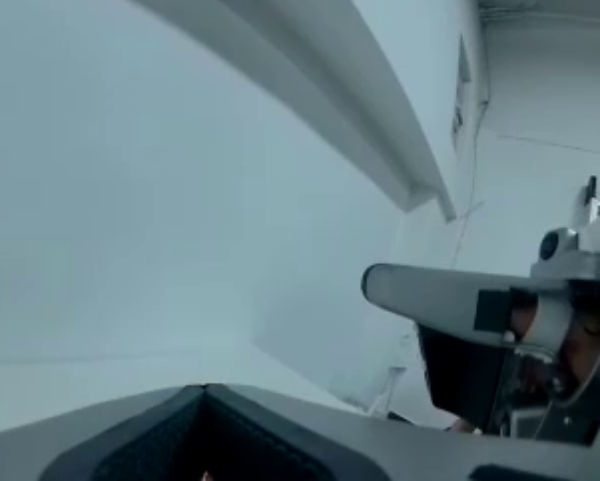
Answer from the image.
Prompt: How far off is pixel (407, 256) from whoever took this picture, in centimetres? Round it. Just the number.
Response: 158

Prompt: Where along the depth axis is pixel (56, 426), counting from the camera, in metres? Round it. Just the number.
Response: 0.05

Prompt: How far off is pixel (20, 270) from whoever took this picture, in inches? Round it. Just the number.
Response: 11

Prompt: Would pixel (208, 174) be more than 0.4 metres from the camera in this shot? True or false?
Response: true

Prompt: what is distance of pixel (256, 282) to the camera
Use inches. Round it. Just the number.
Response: 28

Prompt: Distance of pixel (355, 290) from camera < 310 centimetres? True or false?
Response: true

